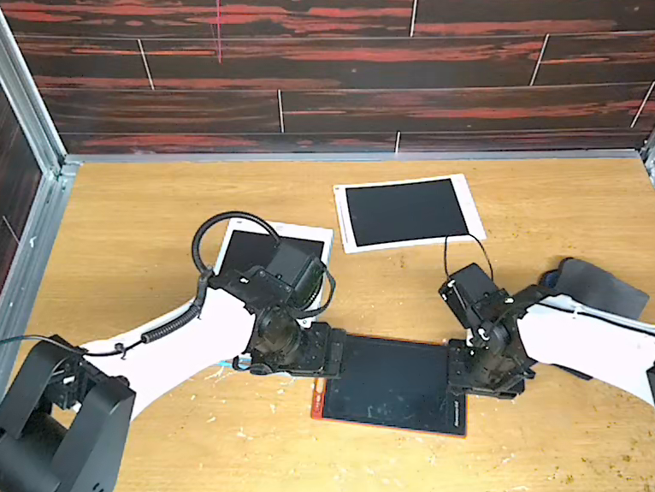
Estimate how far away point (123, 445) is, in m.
0.482
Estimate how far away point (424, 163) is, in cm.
123.1
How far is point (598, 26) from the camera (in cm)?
102.9
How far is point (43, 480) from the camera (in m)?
0.459
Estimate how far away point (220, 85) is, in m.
1.114
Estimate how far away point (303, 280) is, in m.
0.740
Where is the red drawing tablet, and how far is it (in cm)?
(398, 388), 90.9 cm
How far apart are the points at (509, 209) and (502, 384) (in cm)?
41.4
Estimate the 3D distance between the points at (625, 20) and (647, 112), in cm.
23.5
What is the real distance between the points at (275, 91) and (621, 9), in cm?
58.6
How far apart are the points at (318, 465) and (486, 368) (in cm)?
27.0
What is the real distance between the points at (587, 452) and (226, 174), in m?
0.776
